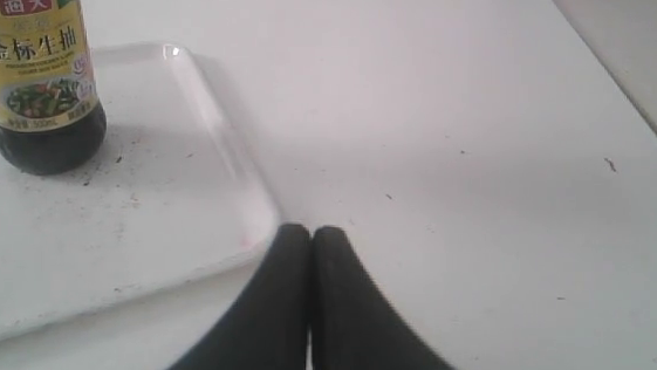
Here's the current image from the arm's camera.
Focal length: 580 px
What's the depth of the bottle @ (26,35) in this frame in centimeters?
From where the picture was taken, the bottle @ (26,35) is about 31.9 cm away.
What's the depth of the tray @ (150,234) in this frame in centimeters?
From where the picture was taken, the tray @ (150,234) is about 33.9 cm away.
The bottle @ (26,35) left of the gripper?
Yep
Please report the left/right offset of the tray @ (150,234) from the gripper. Report lengths in centimeters.
To be in line with the tray @ (150,234), the fingertips should slide 9.1 cm to the left.
